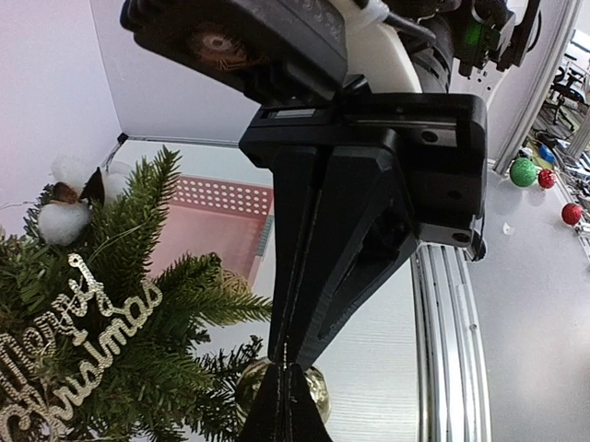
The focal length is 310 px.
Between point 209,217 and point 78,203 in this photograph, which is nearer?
point 78,203

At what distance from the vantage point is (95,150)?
0.674 m

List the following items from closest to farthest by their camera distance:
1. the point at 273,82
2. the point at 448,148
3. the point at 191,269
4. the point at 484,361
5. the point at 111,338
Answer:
the point at 273,82
the point at 448,148
the point at 111,338
the point at 191,269
the point at 484,361

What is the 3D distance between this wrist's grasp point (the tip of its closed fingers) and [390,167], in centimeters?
7.6

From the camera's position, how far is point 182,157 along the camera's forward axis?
70.8cm

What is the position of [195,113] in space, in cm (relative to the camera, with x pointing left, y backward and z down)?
(22.4, -73.0, -25.4)

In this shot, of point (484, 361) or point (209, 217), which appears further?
point (209, 217)

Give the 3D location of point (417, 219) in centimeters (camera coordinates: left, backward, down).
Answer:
(-5.5, -12.5, 0.1)

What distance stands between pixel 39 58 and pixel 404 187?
67.1 cm

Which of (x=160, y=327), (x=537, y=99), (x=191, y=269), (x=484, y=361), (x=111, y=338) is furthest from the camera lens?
(x=537, y=99)

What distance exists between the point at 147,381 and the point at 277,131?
138 mm

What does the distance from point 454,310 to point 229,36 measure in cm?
53.5

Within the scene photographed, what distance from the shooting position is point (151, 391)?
0.436ft

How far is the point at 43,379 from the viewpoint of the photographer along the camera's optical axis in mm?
95

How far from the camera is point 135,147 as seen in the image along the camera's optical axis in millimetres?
738

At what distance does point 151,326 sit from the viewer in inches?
6.05

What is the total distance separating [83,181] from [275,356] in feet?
0.472

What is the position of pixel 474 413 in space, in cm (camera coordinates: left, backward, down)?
(-27.7, -34.2, 29.2)

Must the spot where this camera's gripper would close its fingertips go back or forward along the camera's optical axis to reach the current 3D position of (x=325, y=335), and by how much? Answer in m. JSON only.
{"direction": "forward", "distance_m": 0.019}

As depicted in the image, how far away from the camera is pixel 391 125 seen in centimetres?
10.4

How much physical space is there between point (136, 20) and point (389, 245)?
118mm

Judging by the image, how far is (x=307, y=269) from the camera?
0.336ft

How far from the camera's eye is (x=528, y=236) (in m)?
0.574

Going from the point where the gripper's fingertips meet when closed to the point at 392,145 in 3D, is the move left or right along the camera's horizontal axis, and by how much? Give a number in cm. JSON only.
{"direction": "right", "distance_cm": 3.4}

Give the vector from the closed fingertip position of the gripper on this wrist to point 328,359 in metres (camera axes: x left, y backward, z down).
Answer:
(-0.061, -0.325, 0.154)

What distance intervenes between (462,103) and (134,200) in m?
0.143
